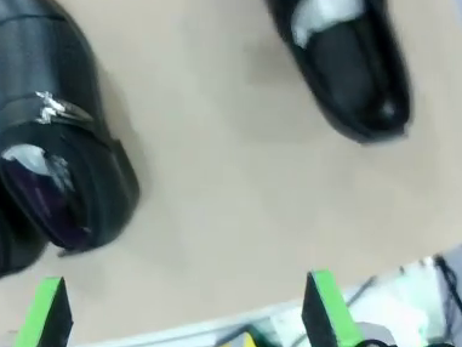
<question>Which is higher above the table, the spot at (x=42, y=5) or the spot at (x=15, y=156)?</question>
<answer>the spot at (x=15, y=156)</answer>
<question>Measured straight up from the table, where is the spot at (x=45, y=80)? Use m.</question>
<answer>0.063 metres</answer>
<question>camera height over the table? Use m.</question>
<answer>0.357 metres</answer>
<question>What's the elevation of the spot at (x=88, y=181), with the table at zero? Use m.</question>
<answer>0.076 metres</answer>
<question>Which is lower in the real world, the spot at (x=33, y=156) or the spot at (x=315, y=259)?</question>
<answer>the spot at (x=315, y=259)</answer>
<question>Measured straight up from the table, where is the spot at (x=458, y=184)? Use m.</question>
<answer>0.000 metres</answer>
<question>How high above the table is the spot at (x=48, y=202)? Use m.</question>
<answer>0.087 metres</answer>
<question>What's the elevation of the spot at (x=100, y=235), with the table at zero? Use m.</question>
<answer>0.080 metres</answer>
